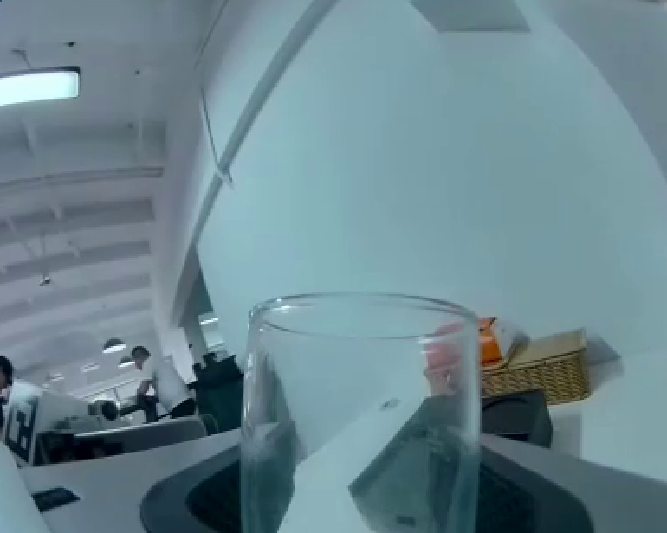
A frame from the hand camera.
Input: How far is the spot at (312,282) from where the picture was taken, in metres? Answer in a sentence.
Output: The distance from the camera to the spot at (312,282) is 1.01 meters.
Input: Give the 3D distance separating the spot at (153,341) and the spot at (279,291). [metres] Answer in a sentence.
Output: From the spot at (153,341) to the spot at (279,291) it is 5.28 meters.
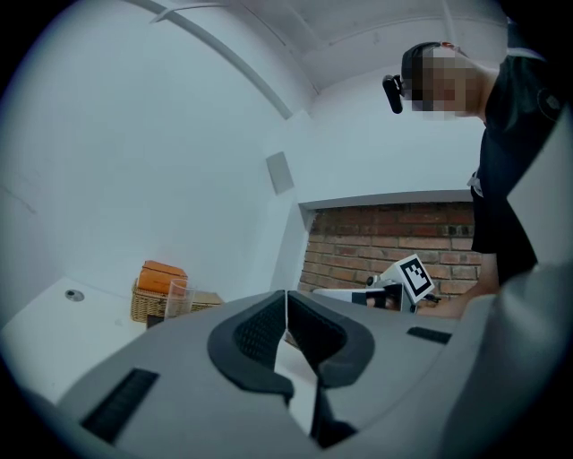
Input: How far is the spot at (237,194) from where the picture was taken, in metres? Answer in a sentence.
Output: The distance from the camera to the spot at (237,194) is 0.63 meters.
Input: Give the 3D distance separating the spot at (268,214) and the spot at (205,257). [metres] Answer in a sentence.
Output: From the spot at (268,214) to the spot at (205,257) it is 0.41 meters.
